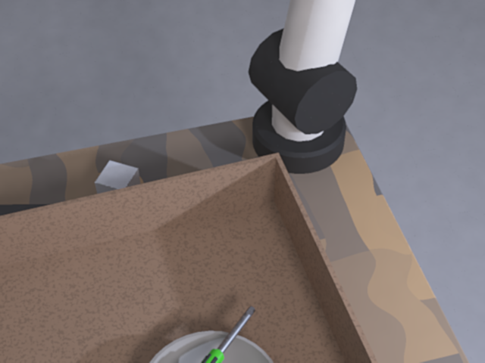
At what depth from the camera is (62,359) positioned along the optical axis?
2.506ft

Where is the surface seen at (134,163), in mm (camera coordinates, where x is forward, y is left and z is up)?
(942, 128, 21)

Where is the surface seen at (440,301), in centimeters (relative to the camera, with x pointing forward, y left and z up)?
(170.0, -42.4, -25.7)

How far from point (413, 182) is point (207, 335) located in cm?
127.3

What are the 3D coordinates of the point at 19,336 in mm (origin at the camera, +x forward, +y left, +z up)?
(781, 219, -153)

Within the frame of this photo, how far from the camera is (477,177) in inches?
76.38

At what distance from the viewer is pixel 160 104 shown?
2.123 meters

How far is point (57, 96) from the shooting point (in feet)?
7.048

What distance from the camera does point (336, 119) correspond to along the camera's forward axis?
89.6 cm

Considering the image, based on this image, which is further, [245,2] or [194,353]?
[245,2]

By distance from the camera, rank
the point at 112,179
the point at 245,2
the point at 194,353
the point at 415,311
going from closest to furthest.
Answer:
1. the point at 194,353
2. the point at 415,311
3. the point at 112,179
4. the point at 245,2

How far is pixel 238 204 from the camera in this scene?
0.883 m

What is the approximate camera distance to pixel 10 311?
31.52 inches

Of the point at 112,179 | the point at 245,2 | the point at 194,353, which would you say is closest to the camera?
the point at 194,353

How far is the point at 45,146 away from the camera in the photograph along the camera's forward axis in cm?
202.1

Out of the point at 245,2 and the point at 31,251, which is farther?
the point at 245,2

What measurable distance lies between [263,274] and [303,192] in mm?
127

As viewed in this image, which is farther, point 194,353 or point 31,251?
point 31,251

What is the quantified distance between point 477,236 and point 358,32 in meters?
0.787

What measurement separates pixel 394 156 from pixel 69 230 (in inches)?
50.86

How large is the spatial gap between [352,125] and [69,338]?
139.7 cm

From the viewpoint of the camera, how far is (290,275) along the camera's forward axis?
828 millimetres

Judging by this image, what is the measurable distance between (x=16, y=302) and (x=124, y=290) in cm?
11.0
